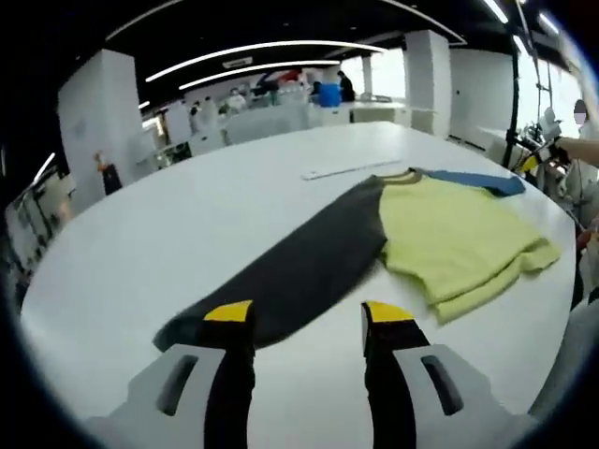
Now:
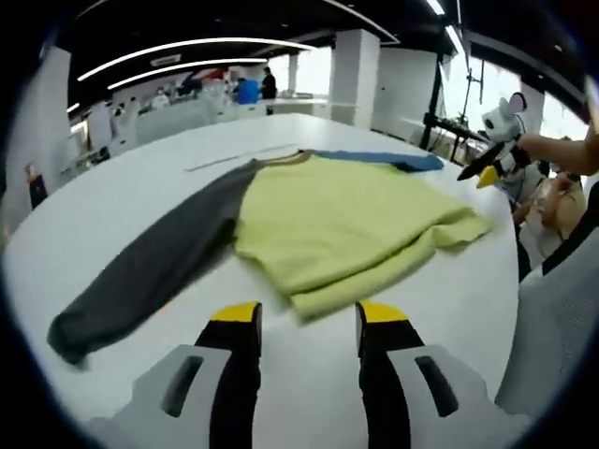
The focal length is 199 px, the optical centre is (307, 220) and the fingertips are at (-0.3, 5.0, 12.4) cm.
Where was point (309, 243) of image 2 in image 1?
[441, 263]
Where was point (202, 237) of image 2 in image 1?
[354, 251]
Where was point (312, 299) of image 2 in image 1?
[446, 309]
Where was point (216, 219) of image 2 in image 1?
[364, 235]
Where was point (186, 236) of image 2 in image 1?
[336, 249]
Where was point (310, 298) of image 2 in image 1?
[445, 308]
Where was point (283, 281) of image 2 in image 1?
[433, 293]
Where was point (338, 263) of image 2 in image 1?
[461, 280]
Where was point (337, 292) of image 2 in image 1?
[461, 304]
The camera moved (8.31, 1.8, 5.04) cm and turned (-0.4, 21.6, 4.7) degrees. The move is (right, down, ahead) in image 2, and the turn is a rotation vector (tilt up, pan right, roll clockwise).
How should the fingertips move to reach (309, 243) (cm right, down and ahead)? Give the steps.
In image 1: (441, 263)
Lens distortion: too large to triangulate
Depth by eye ≈ 20.7 cm
Right of the camera = (x − centre x) × depth ÷ focal length = (309 − 307) × 20.7 ÷ 199 = 0.2 cm
Down from the camera = (y − centre y) × depth ÷ focal length = (243 − 220) × 20.7 ÷ 199 = 2.4 cm
Offset = (right, down, depth) − fingertips = (0.2, 2.4, 20.7) − (-0.3, 5.0, 12.4) = (0.5, -2.6, 8.3) cm
If I closed now, would that point be between the fingertips? no
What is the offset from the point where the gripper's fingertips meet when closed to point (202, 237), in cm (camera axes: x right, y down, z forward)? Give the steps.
In image 1: (354, 251)
Lens distortion: too large to triangulate
Depth by eye ≈ 19.5 cm
Right of the camera ≈ -11.5 cm
Down from the camera ≈ 1.8 cm
Offset = (right, down, depth) − fingertips = (-11.5, 1.8, 19.5) − (-0.3, 5.0, 12.4) = (-11.2, -3.2, 7.1) cm
If I closed now, would that point be between the fingertips? no
